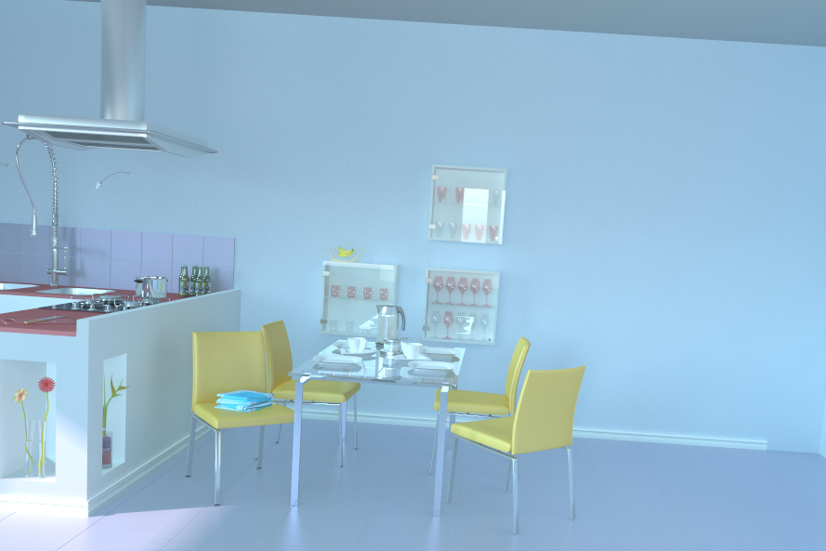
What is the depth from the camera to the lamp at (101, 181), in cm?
496.2
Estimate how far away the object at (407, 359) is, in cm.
413.6
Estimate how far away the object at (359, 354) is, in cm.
419.9
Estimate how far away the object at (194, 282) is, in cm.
502.0
